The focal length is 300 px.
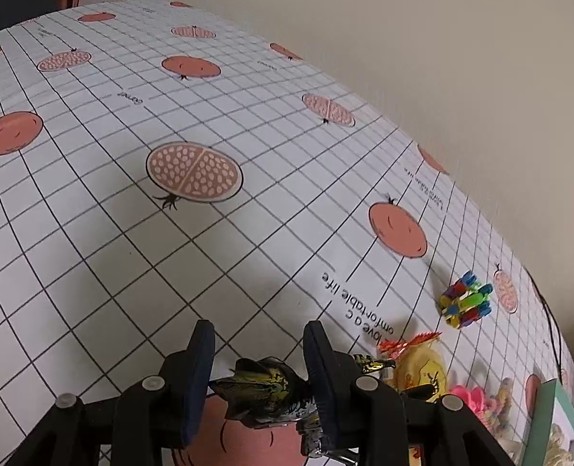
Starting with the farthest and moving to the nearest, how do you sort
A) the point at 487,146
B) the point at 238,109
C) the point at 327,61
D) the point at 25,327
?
the point at 327,61 → the point at 487,146 → the point at 238,109 → the point at 25,327

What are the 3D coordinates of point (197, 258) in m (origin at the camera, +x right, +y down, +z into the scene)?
(-0.052, 0.015, 0.164)

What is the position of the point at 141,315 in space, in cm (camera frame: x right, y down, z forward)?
(-7.4, 4.2, 13.3)

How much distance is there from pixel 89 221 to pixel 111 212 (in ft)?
0.051

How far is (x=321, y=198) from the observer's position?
0.778 feet

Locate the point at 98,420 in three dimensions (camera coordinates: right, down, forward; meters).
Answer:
(-0.051, 0.051, 0.056)

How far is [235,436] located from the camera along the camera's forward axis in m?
0.116

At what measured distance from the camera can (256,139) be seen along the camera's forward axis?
250 millimetres

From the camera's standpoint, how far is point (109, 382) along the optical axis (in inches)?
4.20

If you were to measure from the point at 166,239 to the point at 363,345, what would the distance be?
0.139m

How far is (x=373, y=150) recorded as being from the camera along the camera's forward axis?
32.4cm

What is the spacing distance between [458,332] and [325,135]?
0.234m

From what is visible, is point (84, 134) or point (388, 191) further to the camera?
point (388, 191)

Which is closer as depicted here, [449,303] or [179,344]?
[179,344]

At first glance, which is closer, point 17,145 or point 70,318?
point 70,318

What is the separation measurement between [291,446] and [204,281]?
0.103 metres

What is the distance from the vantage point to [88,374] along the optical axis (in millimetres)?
104

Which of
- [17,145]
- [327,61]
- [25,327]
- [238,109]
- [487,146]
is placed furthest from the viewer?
[327,61]

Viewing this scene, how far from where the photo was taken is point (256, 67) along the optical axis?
1.140 ft

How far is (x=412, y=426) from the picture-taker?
63 mm

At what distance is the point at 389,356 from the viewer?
15.9cm

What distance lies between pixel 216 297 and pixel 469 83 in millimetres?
472

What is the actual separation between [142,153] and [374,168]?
22.6 centimetres
